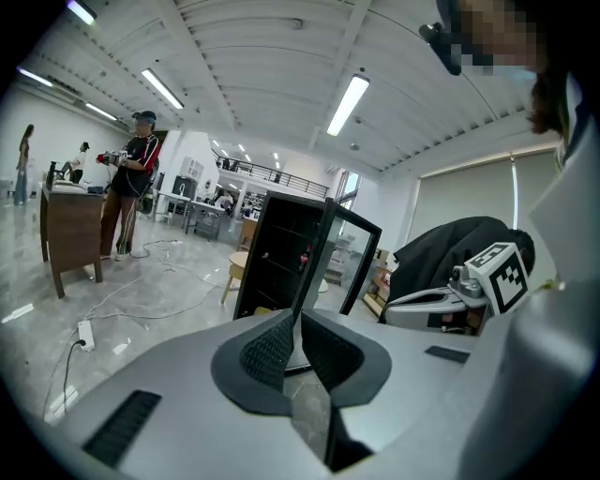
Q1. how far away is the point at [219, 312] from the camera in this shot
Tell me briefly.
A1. 1.06 meters.

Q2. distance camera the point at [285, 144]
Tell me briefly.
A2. 2.83 meters, roughly.

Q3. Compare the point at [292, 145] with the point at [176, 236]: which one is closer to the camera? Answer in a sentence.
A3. That's the point at [176, 236].

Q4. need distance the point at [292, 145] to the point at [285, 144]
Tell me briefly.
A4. ~0.15 meters

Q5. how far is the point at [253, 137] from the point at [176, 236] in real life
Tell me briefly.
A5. 2.72 meters

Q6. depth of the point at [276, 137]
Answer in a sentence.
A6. It's 2.78 meters away.

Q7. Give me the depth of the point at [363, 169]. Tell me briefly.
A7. Depth: 2.98 meters.

